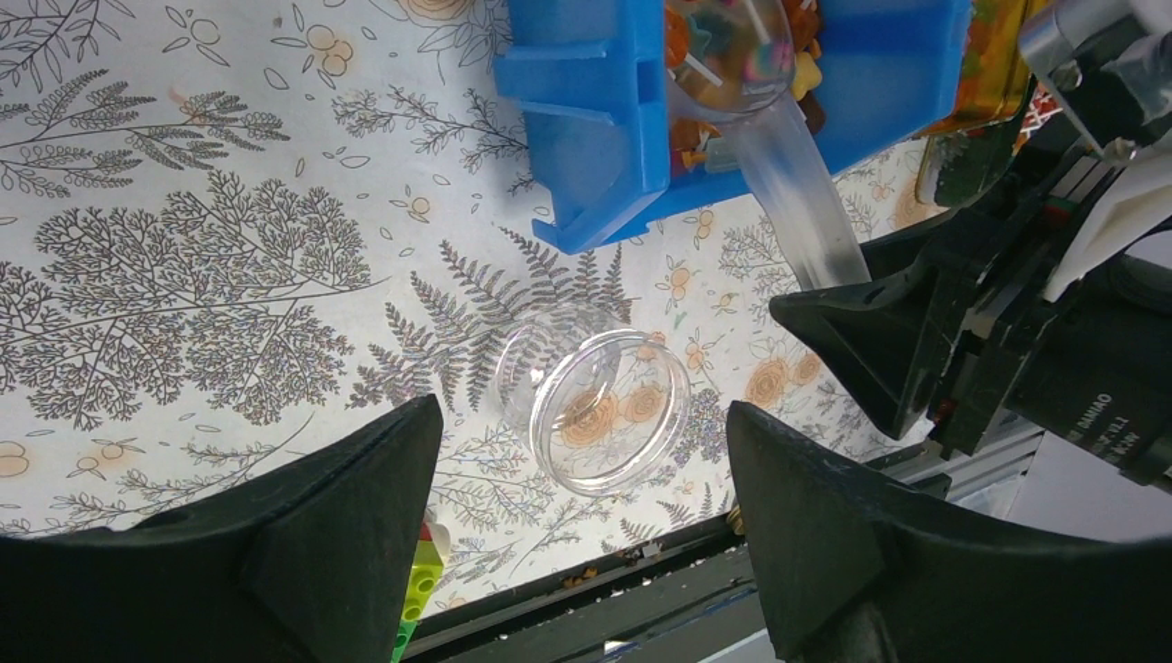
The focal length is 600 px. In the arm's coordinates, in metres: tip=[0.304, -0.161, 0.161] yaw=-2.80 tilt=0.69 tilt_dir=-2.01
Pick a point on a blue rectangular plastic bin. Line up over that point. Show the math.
Blue rectangular plastic bin: at (579, 68)
Spot straight below the gripper: (416, 267)
Gap right in the image ≈ 0.035 m
Gap up in the image ≈ 0.081 m
Image right, in the arm's axes = (cos(yaw), sin(yaw)) = (cos(-2.80), sin(-2.80)) = (-0.942, -0.335)
Image up, in the arm's axes = (-sin(yaw), cos(yaw)) = (0.335, -0.942)
Move = gap right · image right + gap up · image up = 0.035 · (-0.942, -0.335) + 0.081 · (0.335, -0.942) = (-0.006, -0.088) m
New position = tip + move = (0.304, -0.161) + (-0.006, -0.088) = (0.298, -0.249) m
Distance to move = √((-0.006)² + (-0.088)²) = 0.088 m
Lined up to begin with (within 0.02 m)? 0.088 ≥ 0.02, so no
